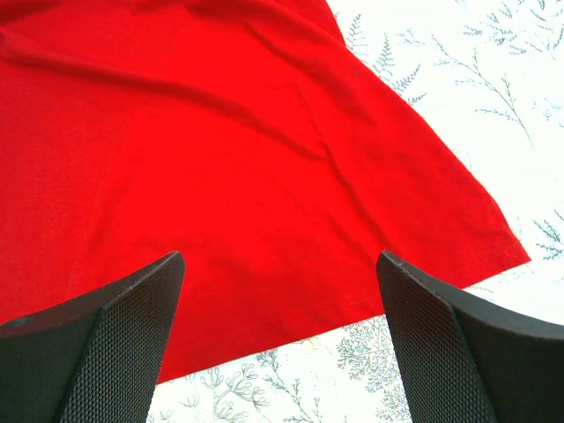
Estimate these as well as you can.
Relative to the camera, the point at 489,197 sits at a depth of 276 millimeters.
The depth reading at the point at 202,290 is 274 millimeters.
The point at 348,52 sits 298 millimeters from the camera.
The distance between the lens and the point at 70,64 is 313 millimeters.
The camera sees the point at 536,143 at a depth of 284 millimeters.
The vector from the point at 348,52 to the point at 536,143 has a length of 174 millimeters.
